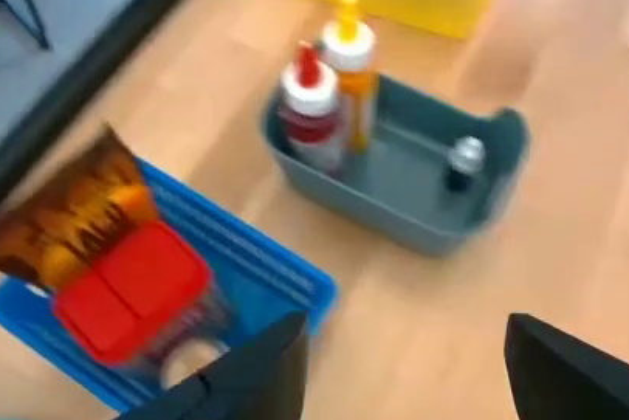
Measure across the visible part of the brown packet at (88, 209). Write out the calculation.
Actual size ≈ 7.6 cm
Opposite edges: (9, 274), (140, 167)
Size in the image = √((140 − 9)² + (274 − 167)²) = 169 px
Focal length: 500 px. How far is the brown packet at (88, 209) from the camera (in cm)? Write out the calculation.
Depth = focal length × actual size / size in the image = 500 × 7.6 / 169 = 22.5 cm
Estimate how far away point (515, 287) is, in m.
0.335
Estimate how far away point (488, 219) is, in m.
0.291
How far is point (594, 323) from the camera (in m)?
0.327
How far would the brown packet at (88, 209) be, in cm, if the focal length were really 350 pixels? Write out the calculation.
Depth = focal length × actual size / size in the image = 350 × 7.6 / 169 = 15.7 cm
